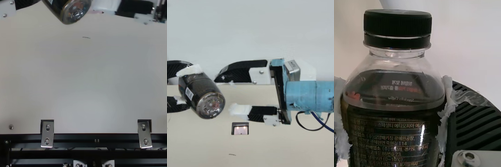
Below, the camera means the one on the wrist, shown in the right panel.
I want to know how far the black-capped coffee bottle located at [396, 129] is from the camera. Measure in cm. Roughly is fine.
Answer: The depth is 9 centimeters.
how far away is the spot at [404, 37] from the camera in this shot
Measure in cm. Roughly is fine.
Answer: The spot at [404, 37] sits about 10 centimeters away.
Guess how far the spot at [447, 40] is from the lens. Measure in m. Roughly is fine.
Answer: Estimated at 0.72 meters.
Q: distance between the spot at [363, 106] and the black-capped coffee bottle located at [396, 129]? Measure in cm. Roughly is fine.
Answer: It comes to 2 centimeters.
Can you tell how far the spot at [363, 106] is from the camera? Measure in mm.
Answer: About 93 millimeters.
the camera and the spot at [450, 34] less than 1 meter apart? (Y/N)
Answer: Y
